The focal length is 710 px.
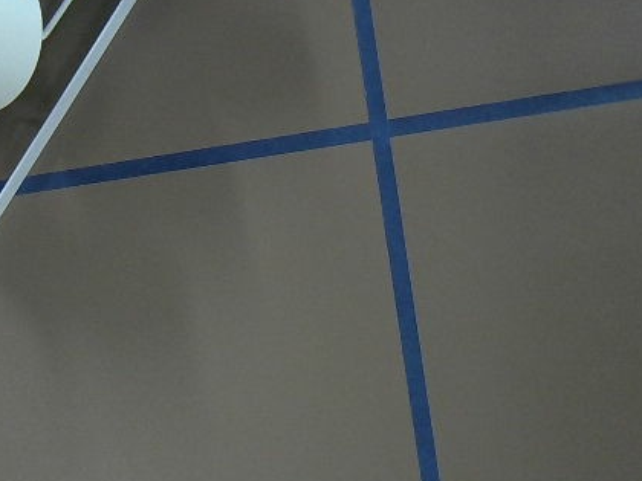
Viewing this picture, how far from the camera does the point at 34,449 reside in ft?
1.28

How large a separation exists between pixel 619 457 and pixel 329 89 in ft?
0.84

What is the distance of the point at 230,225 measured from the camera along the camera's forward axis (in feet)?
1.31

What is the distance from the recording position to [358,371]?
1.296 ft

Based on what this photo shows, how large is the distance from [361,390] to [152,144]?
0.596 feet

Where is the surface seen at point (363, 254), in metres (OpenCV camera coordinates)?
(0.023, 0.008, 0.398)

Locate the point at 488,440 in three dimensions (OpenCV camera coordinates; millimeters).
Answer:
(91, 110, 394)

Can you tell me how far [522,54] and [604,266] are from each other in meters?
0.12

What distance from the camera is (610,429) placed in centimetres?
39.4

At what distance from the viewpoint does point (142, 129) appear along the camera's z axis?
400 millimetres

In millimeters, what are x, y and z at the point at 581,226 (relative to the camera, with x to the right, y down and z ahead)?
(140, -7, 399)

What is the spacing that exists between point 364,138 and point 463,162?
0.06m

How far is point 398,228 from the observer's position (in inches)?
15.69

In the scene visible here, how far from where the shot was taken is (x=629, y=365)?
39.6 centimetres

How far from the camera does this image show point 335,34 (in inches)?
15.85

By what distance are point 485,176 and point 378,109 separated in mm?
69

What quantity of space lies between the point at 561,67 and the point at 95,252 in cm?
27.7

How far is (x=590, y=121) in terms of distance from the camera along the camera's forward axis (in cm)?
40.1
